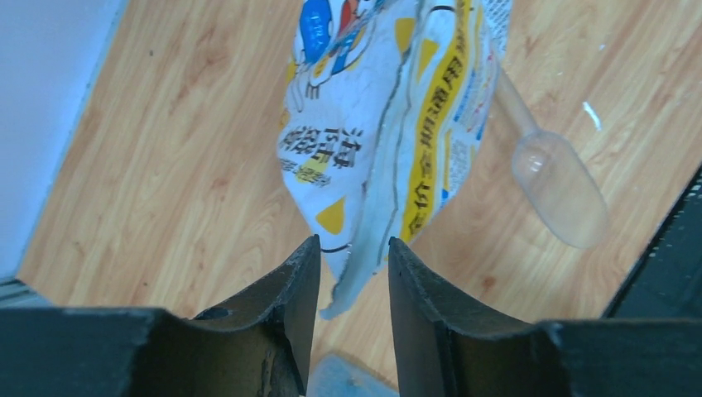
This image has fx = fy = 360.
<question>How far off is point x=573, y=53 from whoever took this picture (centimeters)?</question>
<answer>37.6</answer>
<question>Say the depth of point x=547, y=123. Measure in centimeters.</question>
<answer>38.2</answer>
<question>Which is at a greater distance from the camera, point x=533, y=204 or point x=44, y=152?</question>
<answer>point x=44, y=152</answer>
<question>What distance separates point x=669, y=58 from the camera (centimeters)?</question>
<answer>35.8</answer>
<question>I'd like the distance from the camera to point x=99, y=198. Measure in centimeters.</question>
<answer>50.6</answer>
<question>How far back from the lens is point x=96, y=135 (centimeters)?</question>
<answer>50.4</answer>
